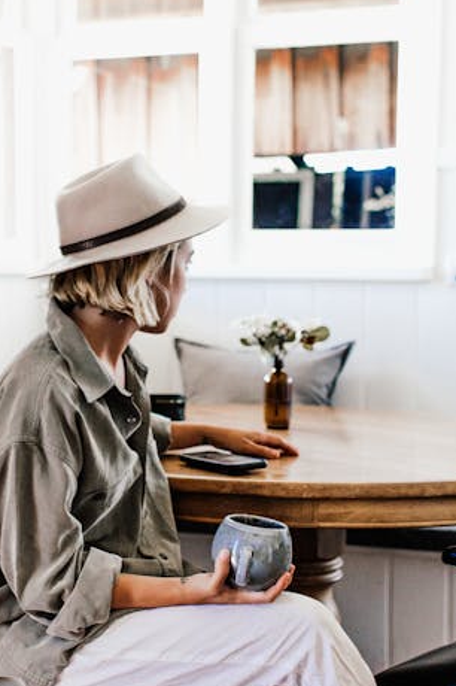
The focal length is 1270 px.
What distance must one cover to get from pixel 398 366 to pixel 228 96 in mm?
1093

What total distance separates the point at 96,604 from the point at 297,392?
80.3 inches

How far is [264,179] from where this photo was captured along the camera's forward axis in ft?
14.3

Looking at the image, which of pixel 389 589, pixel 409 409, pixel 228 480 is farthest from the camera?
pixel 409 409

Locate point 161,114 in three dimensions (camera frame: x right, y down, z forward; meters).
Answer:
(-0.23, -0.81, 4.47)

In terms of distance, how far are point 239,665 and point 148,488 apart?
16.1 inches

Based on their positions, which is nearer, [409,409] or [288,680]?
[288,680]

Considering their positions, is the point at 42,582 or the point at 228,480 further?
the point at 228,480

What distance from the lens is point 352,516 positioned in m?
2.24

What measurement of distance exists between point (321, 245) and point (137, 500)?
7.67ft

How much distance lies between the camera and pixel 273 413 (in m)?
3.03

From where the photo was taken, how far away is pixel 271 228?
14.3 ft

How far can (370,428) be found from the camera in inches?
120

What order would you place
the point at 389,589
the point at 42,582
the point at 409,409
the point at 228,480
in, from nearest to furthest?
the point at 42,582 → the point at 228,480 → the point at 389,589 → the point at 409,409

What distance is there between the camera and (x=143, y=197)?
81.2 inches

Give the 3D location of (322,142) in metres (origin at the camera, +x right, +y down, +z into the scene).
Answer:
(0.32, -0.67, 4.30)

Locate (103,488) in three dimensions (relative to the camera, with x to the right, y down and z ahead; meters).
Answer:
(-0.20, 0.23, 2.01)

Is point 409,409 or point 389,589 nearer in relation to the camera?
point 389,589

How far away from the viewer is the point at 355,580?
3.33 meters

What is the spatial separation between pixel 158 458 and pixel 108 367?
0.25 metres

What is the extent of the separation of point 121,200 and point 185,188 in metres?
2.42

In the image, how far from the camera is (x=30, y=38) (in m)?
4.38

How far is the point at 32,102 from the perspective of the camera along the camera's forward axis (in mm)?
4413
